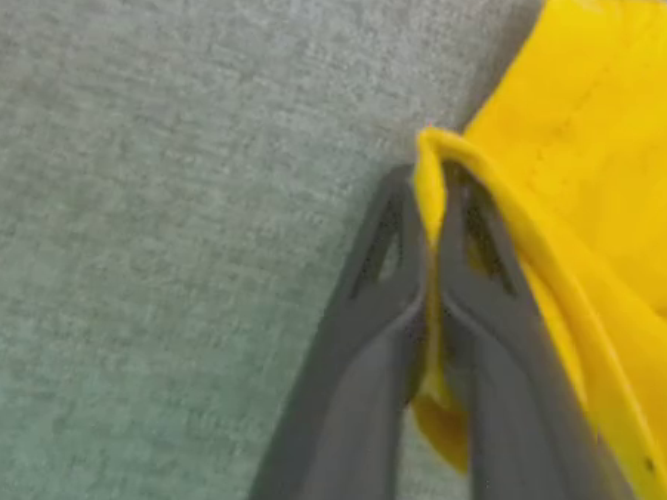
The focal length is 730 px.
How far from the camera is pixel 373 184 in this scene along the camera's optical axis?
4.07 inches

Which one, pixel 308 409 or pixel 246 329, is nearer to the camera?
pixel 308 409

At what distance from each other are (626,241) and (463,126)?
1.24 inches

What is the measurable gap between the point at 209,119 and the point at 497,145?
41 millimetres

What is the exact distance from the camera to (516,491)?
0.212 ft

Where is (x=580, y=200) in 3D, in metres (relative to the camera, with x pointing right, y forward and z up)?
(0.037, 0.107, 0.007)

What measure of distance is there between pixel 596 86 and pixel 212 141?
0.057 metres

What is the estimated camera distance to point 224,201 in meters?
0.100

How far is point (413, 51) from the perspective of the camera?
10.1 centimetres

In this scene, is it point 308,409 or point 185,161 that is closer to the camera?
point 308,409

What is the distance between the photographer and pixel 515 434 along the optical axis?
0.223 ft

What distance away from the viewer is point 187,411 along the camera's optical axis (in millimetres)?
105

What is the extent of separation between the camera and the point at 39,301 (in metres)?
0.098

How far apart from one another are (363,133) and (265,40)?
19 millimetres

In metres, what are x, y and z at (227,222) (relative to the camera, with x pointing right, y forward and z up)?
(-0.014, 0.101, 0.004)

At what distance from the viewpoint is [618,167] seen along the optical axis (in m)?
0.107

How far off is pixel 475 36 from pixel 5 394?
0.080 m

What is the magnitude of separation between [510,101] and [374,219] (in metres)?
0.028

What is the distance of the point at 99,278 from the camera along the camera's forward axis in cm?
9.9

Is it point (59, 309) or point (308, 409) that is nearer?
point (308, 409)

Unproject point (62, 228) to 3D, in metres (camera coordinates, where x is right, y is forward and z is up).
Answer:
(-0.035, 0.097, 0.003)
